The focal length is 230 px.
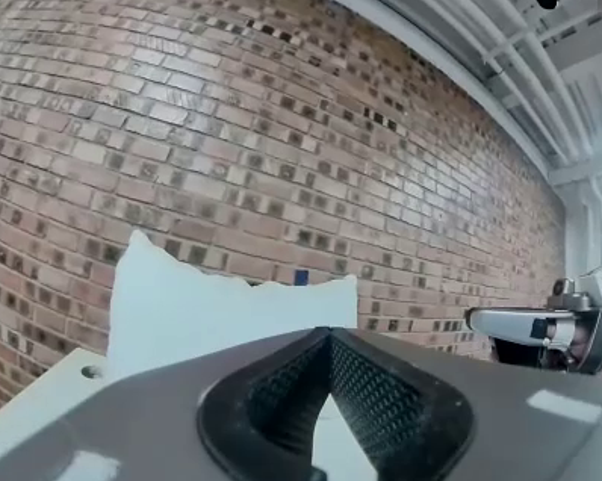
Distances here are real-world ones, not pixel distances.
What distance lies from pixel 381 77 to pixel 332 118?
0.384 m

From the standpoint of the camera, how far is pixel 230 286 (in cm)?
53.2

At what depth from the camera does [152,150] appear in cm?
56.5

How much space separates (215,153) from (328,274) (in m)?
0.506

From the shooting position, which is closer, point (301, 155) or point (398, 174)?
point (301, 155)

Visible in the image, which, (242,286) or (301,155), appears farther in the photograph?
(301,155)

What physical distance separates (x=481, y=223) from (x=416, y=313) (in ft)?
2.167

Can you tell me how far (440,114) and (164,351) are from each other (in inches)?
56.37

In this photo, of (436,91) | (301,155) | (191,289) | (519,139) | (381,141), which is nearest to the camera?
(191,289)

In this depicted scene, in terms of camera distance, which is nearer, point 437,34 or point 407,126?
point 407,126

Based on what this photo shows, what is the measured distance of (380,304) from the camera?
2.564ft

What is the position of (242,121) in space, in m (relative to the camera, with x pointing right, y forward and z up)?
(-0.186, 0.644, 0.363)

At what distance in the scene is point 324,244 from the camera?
0.721m

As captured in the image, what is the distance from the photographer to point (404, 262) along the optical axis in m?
0.821

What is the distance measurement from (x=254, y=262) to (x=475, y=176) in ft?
3.988

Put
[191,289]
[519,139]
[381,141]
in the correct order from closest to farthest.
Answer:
1. [191,289]
2. [381,141]
3. [519,139]

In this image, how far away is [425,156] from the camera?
2.896 feet

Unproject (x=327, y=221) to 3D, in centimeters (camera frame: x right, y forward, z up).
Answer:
(8.5, 72.6, 6.1)

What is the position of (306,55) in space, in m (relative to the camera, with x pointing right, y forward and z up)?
(0.006, 0.714, 0.708)

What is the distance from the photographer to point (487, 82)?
1.260 m

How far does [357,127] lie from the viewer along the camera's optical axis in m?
0.773

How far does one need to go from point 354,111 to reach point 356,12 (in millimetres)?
645

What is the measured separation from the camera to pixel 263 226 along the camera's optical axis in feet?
2.176
